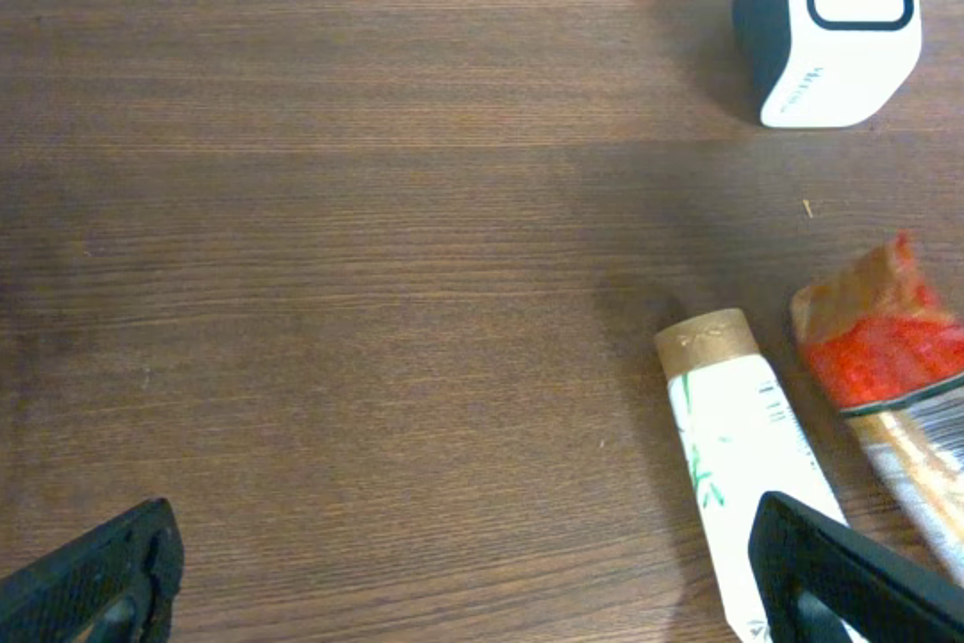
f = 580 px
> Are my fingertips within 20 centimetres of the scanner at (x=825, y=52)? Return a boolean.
False
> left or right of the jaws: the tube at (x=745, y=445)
Confirmed: right.
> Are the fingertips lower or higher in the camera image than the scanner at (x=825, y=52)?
In the camera image, the fingertips appear lower than the scanner at (x=825, y=52).
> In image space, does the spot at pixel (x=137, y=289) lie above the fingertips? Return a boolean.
True.
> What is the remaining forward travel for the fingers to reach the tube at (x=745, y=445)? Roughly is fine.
It's 6 inches.
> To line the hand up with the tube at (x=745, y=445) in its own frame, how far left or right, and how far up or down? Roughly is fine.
Move 5 inches to the right and 4 inches down.
